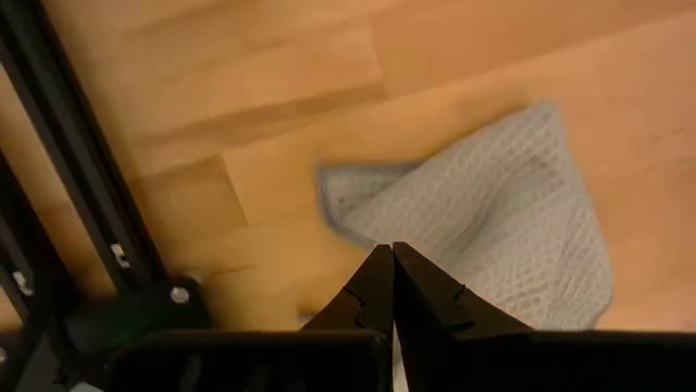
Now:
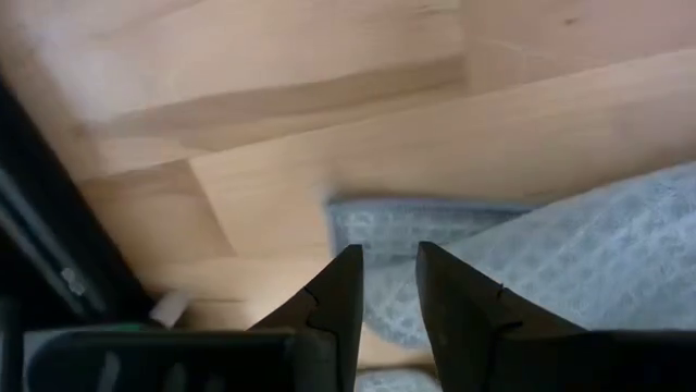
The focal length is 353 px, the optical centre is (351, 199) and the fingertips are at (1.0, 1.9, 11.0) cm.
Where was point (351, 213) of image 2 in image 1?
[331, 177]
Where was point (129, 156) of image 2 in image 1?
[174, 156]
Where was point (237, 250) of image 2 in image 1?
[250, 222]
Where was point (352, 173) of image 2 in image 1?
[329, 150]
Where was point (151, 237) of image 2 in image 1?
[183, 220]
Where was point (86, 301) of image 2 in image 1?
[130, 275]
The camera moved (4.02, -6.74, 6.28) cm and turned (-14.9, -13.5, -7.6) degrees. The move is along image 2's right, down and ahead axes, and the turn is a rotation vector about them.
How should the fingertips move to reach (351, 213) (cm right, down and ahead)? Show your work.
Match in image 1: (331, 177)
Lens distortion: small
With the camera's turn undone = (331, 177) rotated by (14.9, 13.5, 7.6) degrees = (426, 83)
Shift in y = 83 - 213 = -130 px
Pixels from centre = 83 - 199 = -116 px
Depth = (focal length * move down - pixels from centre * move ahead) / shift = (353 * (-6.74) - (-116) * 6.28) / (-130) = (-2379.22 - (-728.48)) / (-130) = -1650.74 / (-130) = 12.7 cm
Right of the camera = (x - centre x) * depth / focal length = (351 - 351) * 12.7 / 353 = 0.0 cm
Down from the camera = (y - centre y) * depth / focal length = (213 - 199) * 12.7 / 353 = 0.5 cm
Offset = (right, down, depth) - fingertips = (0.0, 0.5, 12.7) - (1.0, 1.9, 11.0) = (-1.0, -1.4, 1.7) cm
Between the fingers? no
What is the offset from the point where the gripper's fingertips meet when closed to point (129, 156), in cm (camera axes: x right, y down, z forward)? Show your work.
Match in image 1: (174, 156)
Lens distortion: small
With the camera's turn undone = (174, 156) rotated by (14.9, 13.5, 7.6) degrees = (273, 47)
Shift in x = 273 - 129 = 144 px
Pixels from centre = 273 - 351 = -78 px
Depth = (focal length * move right - pixels from centre * move ahead) / shift = (353 * 4.02 - (-78) * 6.28) / 144 = (1419.06 - (-489.84)) / 144 = 1908.9 / 144 = 13.3 cm
Right of the camera = (x - centre x) * depth / focal length = (129 - 351) * 13.3 / 353 = -8.4 cm
Down from the camera = (y - centre y) * depth / focal length = (156 - 199) * 13.3 / 353 = -1.6 cm
Offset = (right, down, depth) - fingertips = (-8.4, -1.6, 13.3) - (1.0, 1.9, 11.0) = (-9.4, -3.5, 2.3) cm
Between the fingers? no
